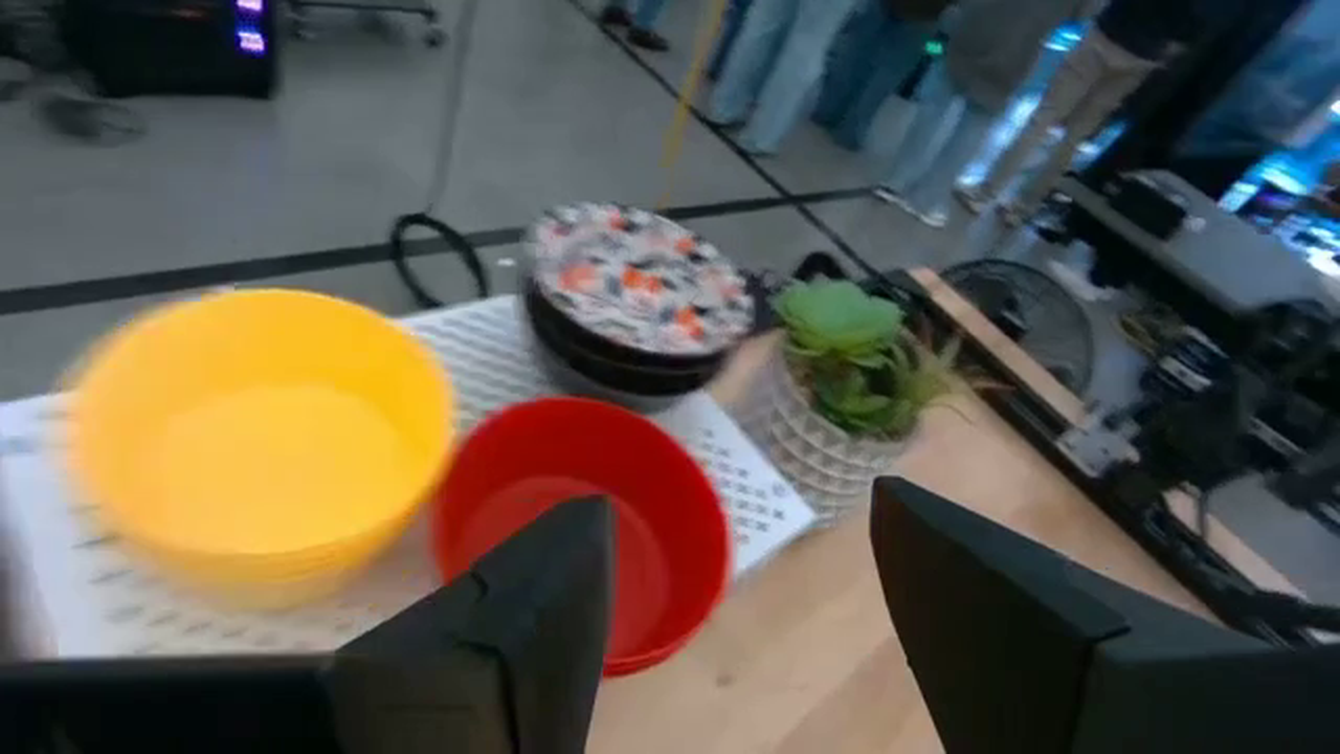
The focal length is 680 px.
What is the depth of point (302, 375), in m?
0.270
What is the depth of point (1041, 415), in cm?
79.1
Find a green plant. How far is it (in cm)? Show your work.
Location: (872, 378)
Edge pixels: (780, 315), (930, 403)
Span in pixels = √((930 − 780)² + (403 − 315)²) = 174 px
True span ≈ 12.5 cm
Depth = focal length × true span / span in pixels = 680 × 12.5 / 174 = 48.9 cm
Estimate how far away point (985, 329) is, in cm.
86.1
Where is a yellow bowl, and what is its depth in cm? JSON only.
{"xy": [262, 432], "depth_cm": 25.3}
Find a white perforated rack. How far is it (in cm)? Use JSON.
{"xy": [114, 614], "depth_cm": 22.9}
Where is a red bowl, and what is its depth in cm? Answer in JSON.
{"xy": [560, 449], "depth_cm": 30.6}
